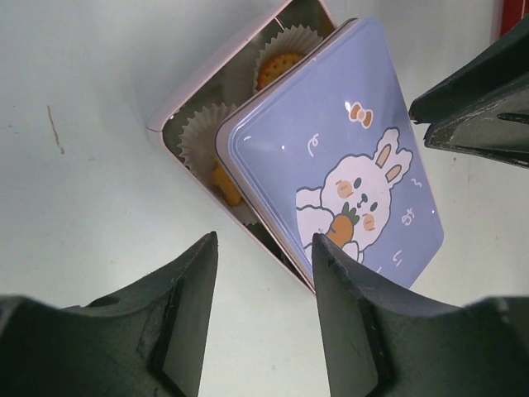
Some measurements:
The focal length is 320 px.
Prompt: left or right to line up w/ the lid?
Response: right

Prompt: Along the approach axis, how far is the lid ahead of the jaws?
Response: 0.052 m

